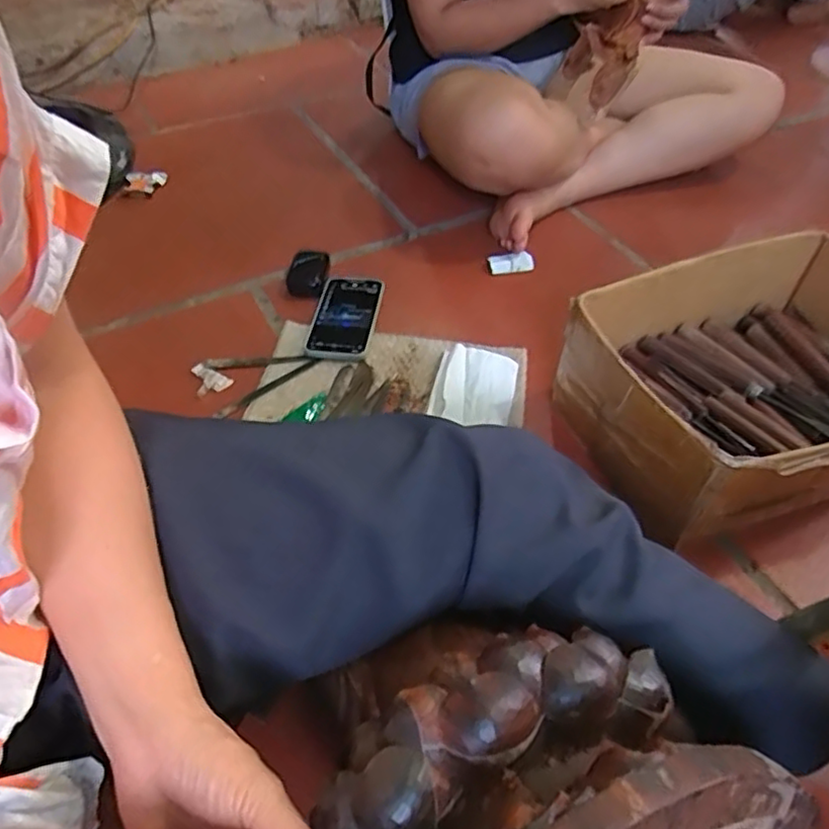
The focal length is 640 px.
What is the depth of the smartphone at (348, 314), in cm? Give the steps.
Opposite edges: (356, 278), (332, 360)
Real size across the line of sight ≈ 11.1 cm
Size in pixels = √((356 − 332)² + (360 − 278)²) = 85 px
Distance = focal length × real size / size in pixels = 640 × 11.1 / 85 = 83.6 cm
